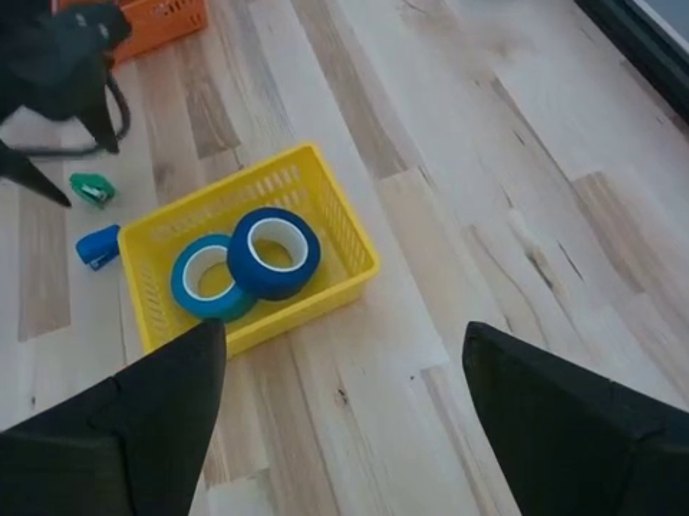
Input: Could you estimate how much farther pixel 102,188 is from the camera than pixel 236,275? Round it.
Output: 8 centimeters
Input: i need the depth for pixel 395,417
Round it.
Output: 30 centimeters
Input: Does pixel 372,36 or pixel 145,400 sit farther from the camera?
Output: pixel 372,36
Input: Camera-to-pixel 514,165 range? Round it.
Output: 36 centimeters
